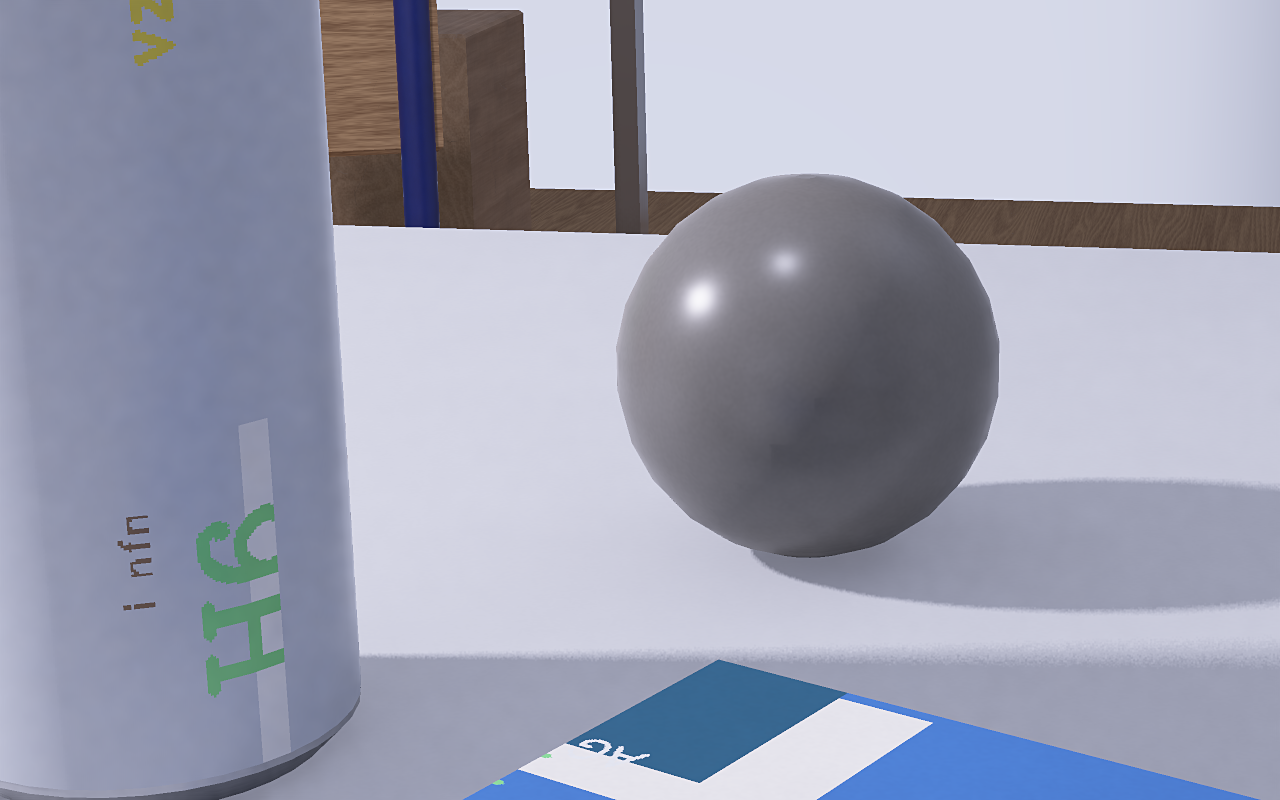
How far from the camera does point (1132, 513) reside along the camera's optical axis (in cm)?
38.0

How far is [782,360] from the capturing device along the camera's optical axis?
0.333 m

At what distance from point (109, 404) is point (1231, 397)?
23.9 cm

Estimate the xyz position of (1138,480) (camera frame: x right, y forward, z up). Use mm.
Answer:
(81, 396, -13)

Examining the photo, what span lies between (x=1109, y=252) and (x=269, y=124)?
0.320 m

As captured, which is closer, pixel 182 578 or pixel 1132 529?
pixel 182 578

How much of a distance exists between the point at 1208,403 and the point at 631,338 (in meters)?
0.135

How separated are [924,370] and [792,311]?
2.0cm

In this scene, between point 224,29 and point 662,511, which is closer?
point 224,29

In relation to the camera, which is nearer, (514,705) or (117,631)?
(117,631)

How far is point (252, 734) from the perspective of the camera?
285 millimetres

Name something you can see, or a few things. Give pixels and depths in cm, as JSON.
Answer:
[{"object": "ball", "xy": [808, 365], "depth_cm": 33.3}]

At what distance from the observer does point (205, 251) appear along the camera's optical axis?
0.879 feet

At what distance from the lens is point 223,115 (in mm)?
266

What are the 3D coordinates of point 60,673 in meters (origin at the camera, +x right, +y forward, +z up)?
(-0.066, 0.277, -0.031)

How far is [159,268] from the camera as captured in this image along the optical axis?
266mm

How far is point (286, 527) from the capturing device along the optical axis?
28.3cm

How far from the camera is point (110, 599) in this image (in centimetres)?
27.4
